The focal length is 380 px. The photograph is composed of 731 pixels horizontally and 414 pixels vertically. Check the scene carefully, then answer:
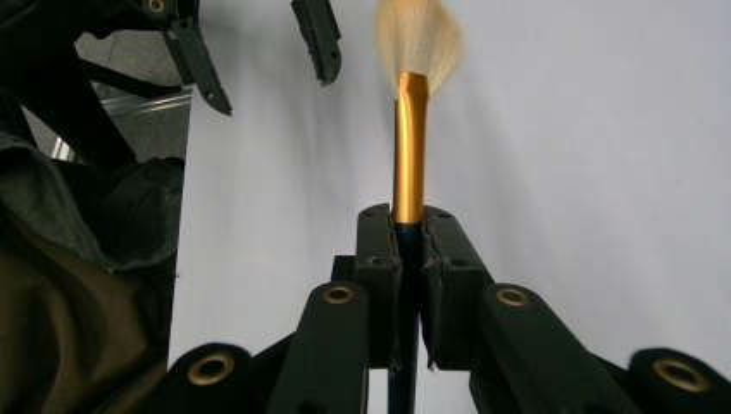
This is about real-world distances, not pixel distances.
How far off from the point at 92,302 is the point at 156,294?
0.04 meters

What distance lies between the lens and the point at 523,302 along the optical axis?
69 millimetres

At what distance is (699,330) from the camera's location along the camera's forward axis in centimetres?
17.4

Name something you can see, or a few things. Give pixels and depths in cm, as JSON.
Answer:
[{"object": "brush", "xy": [411, 145], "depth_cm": 8.9}]

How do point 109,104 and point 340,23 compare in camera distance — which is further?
point 109,104

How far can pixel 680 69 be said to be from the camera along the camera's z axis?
0.25 meters

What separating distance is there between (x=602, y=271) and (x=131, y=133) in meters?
1.33

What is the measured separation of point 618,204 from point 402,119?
0.591 feet

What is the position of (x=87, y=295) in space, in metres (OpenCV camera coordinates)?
(-0.219, 0.069, 0.294)

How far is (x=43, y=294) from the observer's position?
0.28 metres

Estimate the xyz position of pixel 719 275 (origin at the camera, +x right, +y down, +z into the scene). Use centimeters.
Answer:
(17.6, 3.3, 18.4)

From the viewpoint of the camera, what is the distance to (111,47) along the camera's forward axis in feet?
4.38

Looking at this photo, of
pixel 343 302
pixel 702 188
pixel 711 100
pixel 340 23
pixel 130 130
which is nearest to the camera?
pixel 343 302

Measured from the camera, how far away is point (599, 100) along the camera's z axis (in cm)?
24.3

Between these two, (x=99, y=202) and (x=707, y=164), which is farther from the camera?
(x=99, y=202)

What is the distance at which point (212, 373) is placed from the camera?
56mm

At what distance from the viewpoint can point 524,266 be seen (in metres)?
0.20

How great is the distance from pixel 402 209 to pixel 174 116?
128.4 cm
